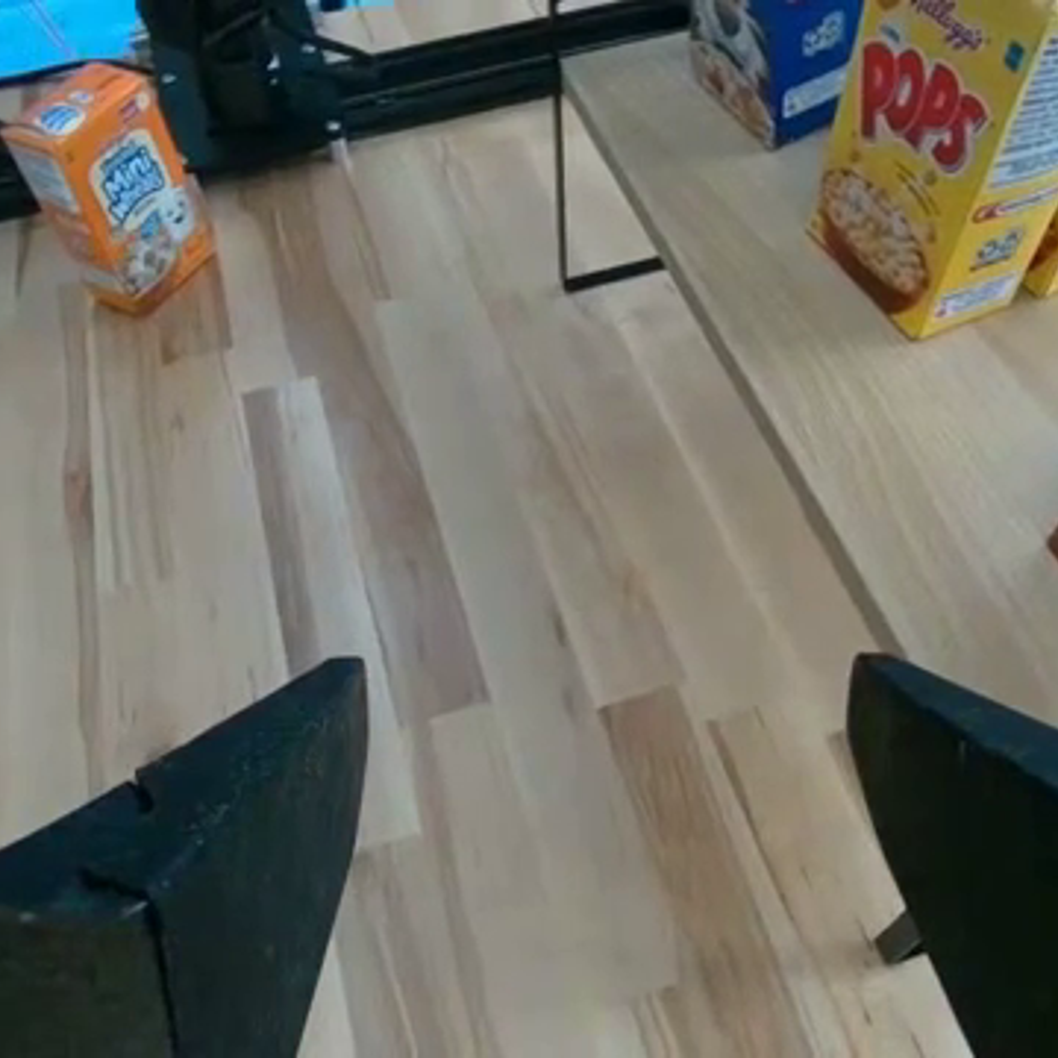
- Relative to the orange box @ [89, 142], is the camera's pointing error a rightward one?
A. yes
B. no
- A. yes
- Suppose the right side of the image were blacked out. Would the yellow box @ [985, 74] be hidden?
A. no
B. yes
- B. yes
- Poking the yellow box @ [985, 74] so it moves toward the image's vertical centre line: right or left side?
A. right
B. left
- A. right
